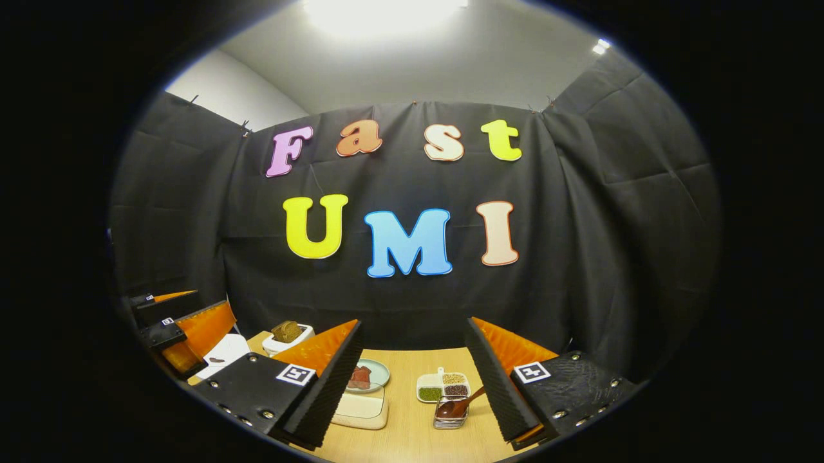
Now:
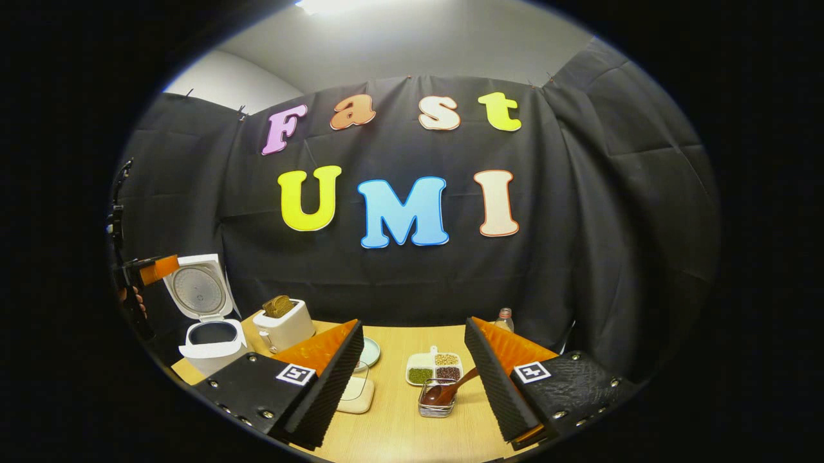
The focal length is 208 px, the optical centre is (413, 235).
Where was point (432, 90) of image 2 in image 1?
[437, 118]
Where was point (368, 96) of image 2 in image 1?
[374, 122]
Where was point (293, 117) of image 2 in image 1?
[299, 139]
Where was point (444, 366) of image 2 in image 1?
[452, 384]
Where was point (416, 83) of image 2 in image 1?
[422, 110]
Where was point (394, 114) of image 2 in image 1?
[400, 142]
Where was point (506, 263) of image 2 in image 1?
[507, 289]
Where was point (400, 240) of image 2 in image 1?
[406, 270]
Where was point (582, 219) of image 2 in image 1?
[578, 245]
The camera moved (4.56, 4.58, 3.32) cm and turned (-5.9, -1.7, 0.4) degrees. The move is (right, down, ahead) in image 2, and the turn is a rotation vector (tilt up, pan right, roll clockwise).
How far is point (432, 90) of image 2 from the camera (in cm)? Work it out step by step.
In image 1: (437, 118)
Lens distortion: too large to triangulate
Depth: about 75.7 cm
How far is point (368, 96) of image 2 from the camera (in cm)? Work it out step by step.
In image 1: (374, 122)
Lens distortion: too large to triangulate
Depth: about 75.0 cm
